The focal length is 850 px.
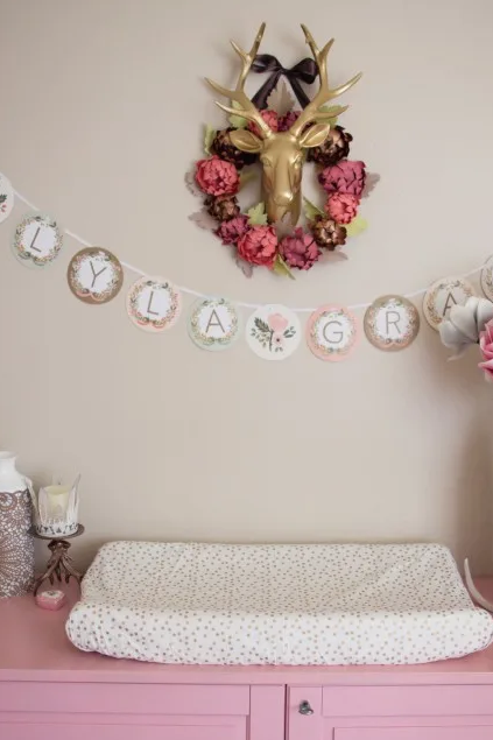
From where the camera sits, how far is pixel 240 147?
187 cm

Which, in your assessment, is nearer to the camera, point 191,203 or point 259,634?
point 259,634

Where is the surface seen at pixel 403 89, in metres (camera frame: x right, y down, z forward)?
(0.35, -0.62, 1.93)

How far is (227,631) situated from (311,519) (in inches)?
20.2

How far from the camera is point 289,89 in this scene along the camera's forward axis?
1.94m

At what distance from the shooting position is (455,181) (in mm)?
1944

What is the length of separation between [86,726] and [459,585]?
2.66 ft

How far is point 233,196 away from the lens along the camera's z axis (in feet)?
6.31

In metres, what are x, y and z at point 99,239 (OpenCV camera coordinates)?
(-0.33, -0.29, 1.97)

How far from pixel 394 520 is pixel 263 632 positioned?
22.5 inches

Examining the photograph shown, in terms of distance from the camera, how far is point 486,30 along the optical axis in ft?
6.30

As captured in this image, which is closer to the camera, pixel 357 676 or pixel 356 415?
pixel 357 676

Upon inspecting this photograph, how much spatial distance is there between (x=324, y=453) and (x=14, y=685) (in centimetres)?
85

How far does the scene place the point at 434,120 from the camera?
1.93 m

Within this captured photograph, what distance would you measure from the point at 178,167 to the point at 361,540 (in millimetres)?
962

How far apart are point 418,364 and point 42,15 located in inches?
44.3

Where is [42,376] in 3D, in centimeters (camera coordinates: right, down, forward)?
(-47, 2, 200)

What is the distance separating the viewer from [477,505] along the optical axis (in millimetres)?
2007

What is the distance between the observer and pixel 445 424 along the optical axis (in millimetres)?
1993

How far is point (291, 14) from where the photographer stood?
75.6 inches
